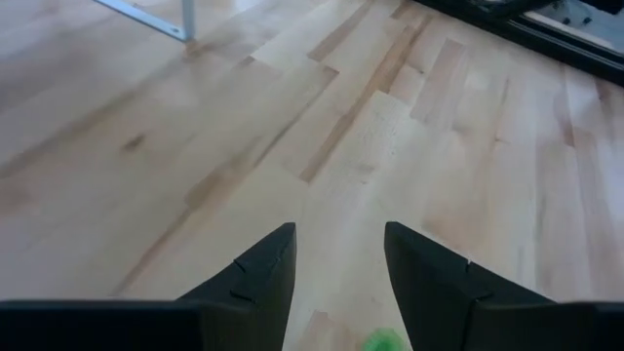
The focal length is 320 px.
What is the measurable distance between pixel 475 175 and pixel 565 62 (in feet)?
1.16

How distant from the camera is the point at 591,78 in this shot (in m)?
0.46

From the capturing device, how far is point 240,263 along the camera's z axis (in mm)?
73

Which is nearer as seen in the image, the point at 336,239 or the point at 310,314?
the point at 310,314

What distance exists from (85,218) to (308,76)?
23.0 cm

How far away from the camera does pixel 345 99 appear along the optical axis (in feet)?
1.03

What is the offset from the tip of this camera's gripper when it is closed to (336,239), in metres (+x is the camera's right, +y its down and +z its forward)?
(0.005, 0.022, 0.106)

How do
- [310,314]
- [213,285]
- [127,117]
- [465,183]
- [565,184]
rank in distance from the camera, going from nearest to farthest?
1. [213,285]
2. [310,314]
3. [127,117]
4. [465,183]
5. [565,184]

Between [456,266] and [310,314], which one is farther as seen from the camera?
[310,314]

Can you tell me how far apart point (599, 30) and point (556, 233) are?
0.54 meters

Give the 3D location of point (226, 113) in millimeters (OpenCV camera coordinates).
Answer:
(-75, -56, 269)

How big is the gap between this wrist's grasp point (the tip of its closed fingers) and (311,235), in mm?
107

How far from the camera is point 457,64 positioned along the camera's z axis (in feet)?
1.34

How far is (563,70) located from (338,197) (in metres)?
0.45

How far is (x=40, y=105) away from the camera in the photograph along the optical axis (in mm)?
236

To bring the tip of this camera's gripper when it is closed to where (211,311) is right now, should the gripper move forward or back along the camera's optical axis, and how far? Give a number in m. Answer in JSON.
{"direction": "back", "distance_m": 0.073}

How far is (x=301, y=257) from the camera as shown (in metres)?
0.20

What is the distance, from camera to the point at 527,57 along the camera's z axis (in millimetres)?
466

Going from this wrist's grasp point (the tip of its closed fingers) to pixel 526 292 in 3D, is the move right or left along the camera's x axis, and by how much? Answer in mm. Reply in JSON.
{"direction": "right", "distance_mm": 32}

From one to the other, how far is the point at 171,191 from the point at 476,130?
0.29m

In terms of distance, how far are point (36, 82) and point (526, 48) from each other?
611 mm

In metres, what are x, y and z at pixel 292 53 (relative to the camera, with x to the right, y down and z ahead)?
(-0.024, -0.138, 0.347)

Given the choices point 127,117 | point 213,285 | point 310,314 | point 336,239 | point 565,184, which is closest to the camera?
point 213,285

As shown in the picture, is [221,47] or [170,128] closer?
[170,128]

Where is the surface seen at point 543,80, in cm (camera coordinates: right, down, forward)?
(31.4, -13.5, 42.9)

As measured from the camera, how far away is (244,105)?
0.28 metres

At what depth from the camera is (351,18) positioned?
428 millimetres
